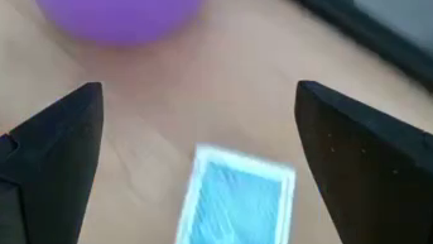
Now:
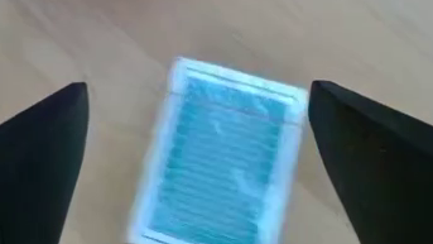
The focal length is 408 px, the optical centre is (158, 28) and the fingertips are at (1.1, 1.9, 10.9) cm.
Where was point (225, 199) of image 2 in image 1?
out of view
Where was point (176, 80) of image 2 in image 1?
[197, 162]
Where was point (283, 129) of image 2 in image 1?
[280, 201]
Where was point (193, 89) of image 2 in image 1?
[211, 168]
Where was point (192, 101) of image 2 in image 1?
[210, 178]
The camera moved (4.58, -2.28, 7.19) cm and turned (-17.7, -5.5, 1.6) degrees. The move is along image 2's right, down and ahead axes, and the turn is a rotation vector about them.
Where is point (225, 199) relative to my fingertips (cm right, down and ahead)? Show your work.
Same point in image 1: out of view, so can't triangulate
Estimated depth ≈ 19.0 cm
Right of the camera = (x - centre x) · depth / focal length = (225 - 158) · 19.0 / 408 = 3.1 cm
Down from the camera = (y - centre y) · depth / focal length = (199 - 28) · 19.0 / 408 = 8.0 cm
Offset = (right, down, depth) - fingertips = (3.1, 8.0, 19.0) - (1.1, 1.9, 10.9) = (2.0, 6.1, 8.1) cm
Between the fingers? no
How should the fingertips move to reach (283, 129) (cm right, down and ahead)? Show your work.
Same point in image 1: (280, 201)
Lens distortion: small
With the camera's turn undone = (280, 201) rotated by (17.7, 5.5, -1.6) degrees = (316, 65)
Disparity in y = 65 - 129 = -64 px
Pixels from centre = 65 - 28 = 37 px
Depth = (focal length · move down - pixels from centre · move ahead) / disparity = (408 · (-2.28) - 37 · 7.19) / (-64) = (-930.24 - 266.03) / (-64) = -1196.27 / (-64) = 18.7 cm
Right of the camera = (x - centre x) · depth / focal length = (283 - 158) · 18.7 / 408 = 5.7 cm
Down from the camera = (y - centre y) · depth / focal length = (129 - 28) · 18.7 / 408 = 4.6 cm
Offset = (right, down, depth) - fingertips = (5.7, 4.6, 18.7) - (1.1, 1.9, 10.9) = (4.6, 2.7, 7.8) cm
Between the fingers? no
